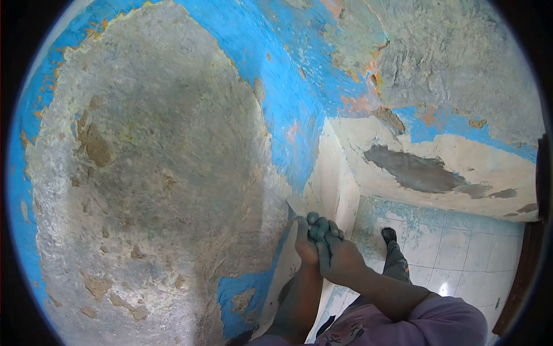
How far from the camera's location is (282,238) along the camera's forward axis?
1.181ft

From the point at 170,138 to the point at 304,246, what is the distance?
0.277 metres

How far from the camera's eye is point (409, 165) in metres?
0.530

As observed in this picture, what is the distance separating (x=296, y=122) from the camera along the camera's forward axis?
1.116ft

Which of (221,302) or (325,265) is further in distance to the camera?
(325,265)

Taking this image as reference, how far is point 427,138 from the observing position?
1.141ft

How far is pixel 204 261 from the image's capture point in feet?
0.649

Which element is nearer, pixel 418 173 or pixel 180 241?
pixel 180 241

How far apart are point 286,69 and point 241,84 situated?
0.127 metres

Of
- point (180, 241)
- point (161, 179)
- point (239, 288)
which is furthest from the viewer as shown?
point (239, 288)

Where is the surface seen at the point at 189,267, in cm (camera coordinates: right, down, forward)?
(-11.1, 10.9, 17.7)

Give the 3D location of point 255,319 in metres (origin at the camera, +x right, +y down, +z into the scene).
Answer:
(-0.055, 0.319, 0.307)

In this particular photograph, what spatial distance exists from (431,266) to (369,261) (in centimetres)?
56.3

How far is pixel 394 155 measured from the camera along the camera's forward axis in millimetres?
519

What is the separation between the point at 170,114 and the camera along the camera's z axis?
143 millimetres

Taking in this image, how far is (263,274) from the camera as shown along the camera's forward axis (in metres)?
0.316

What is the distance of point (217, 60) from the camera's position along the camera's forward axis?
17.1 centimetres

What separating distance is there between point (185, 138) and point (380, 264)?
1.372 meters

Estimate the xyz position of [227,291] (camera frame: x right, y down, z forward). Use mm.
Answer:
(-85, 181, 234)

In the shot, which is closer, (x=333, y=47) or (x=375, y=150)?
(x=333, y=47)

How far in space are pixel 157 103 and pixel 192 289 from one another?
0.730ft

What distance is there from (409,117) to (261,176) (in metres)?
0.369

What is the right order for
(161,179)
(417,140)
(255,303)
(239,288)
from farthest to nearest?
(417,140) > (255,303) > (239,288) > (161,179)
